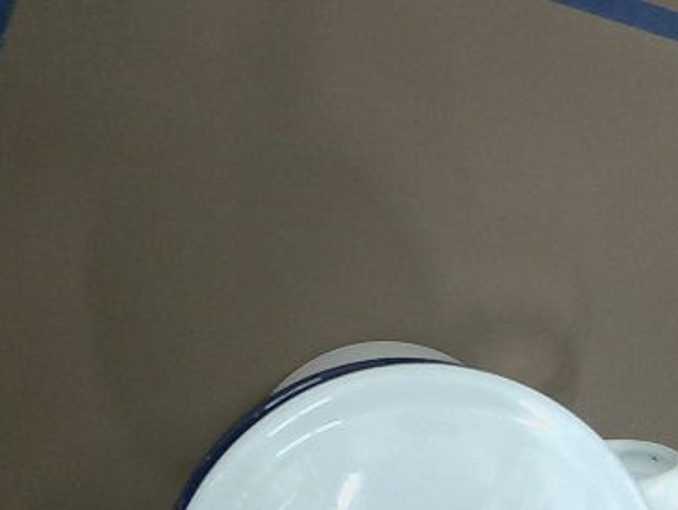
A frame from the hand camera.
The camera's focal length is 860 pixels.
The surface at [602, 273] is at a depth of 284 mm.
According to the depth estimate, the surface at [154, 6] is 285 mm from the camera.
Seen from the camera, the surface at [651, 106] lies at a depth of 283 mm.
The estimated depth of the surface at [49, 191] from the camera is 287 mm.
